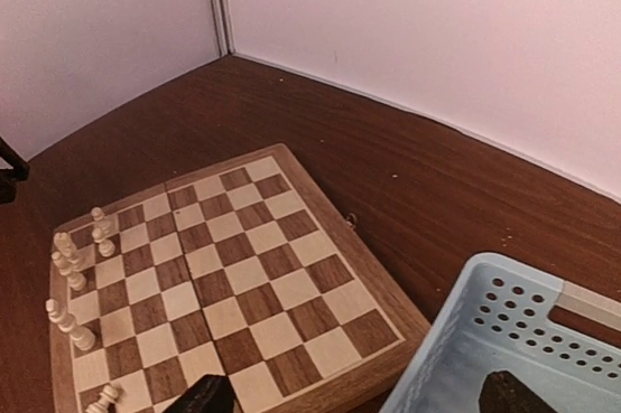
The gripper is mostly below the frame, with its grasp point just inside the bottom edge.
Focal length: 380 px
To get my fingers lined up with the board at (237,277), which way and how far do I move sideways (cm)?
9 to the left
Tell me if the basket at (493,326) is further right than the fingers. (Y/N)
Y.
How should I move, left or right, to get my gripper in line with the white pawn at (107,247)?
left
